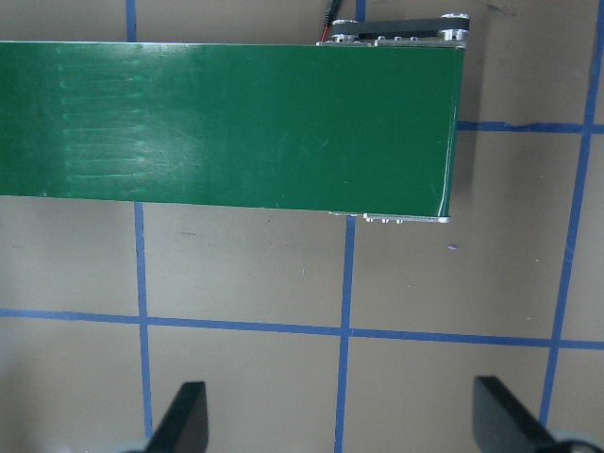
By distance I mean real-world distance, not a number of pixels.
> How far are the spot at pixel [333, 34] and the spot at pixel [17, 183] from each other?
34.3 centimeters
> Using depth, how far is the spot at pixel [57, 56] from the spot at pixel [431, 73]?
34.7 centimeters
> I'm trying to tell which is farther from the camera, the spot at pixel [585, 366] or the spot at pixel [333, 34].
The spot at pixel [585, 366]
